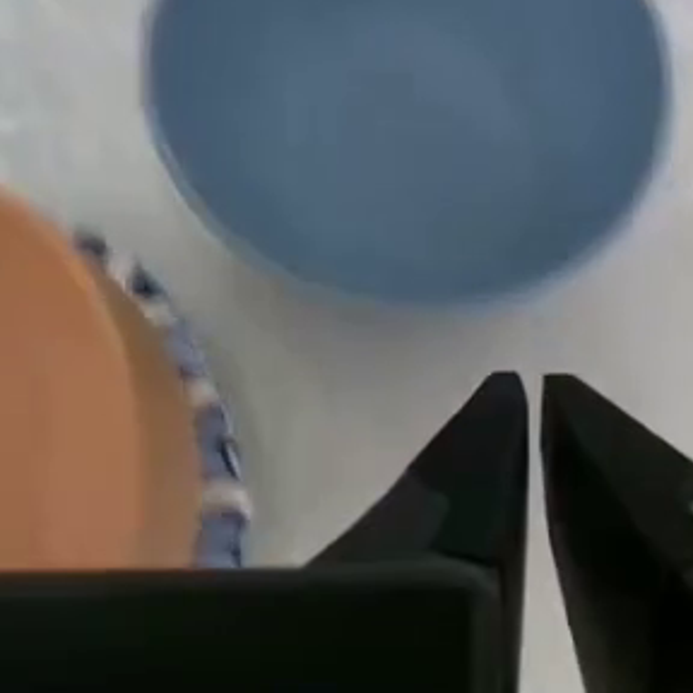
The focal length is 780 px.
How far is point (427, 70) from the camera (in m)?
0.28
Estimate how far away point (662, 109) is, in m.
0.24
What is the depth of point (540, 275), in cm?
21.9
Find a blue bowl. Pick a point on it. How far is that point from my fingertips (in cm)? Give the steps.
Where the fingertips would meet: pixel (531, 413), depth ≈ 11.0 cm
Blue bowl: pixel (407, 66), depth ≈ 28.3 cm
Ahead = object depth - fingertip depth = 28.3 - 11.0 = 17.3 cm
Right of the fingertips ≈ -2.9 cm
Down from the fingertips ≈ -9.6 cm
Total distance = √(ahead² + right² + down²) = √(17.3² + (-2.9)² + (-9.6)²) = 20.0 cm
